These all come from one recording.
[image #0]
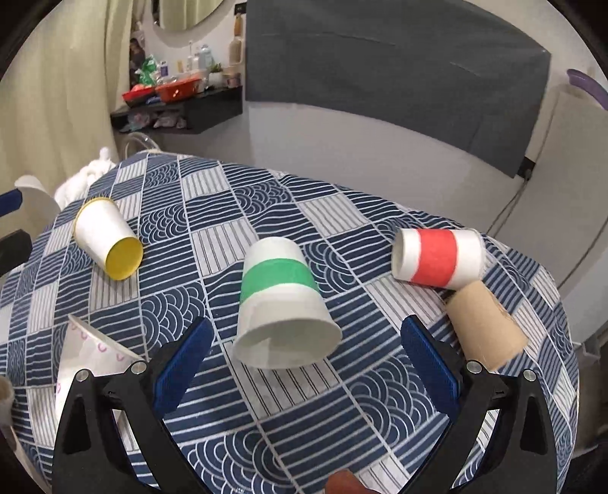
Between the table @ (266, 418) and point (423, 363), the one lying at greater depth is the table @ (266, 418).
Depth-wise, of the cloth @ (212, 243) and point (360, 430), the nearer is point (360, 430).
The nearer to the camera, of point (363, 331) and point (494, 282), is point (363, 331).
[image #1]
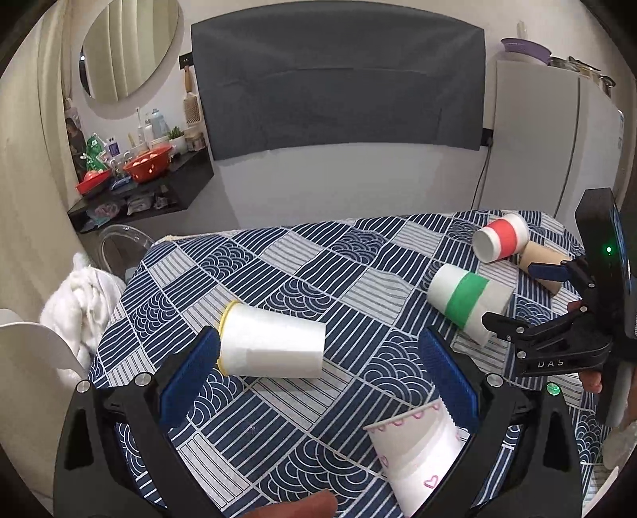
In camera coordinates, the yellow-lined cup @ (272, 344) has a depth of 7.6in.
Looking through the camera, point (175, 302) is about 12.0in away.
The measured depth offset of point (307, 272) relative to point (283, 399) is 5.2in.
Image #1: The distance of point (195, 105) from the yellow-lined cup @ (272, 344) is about 36.8in.
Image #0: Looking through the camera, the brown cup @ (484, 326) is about 6.0in away.
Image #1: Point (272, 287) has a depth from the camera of 12.7in.
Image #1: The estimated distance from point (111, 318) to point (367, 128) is 37.6in.
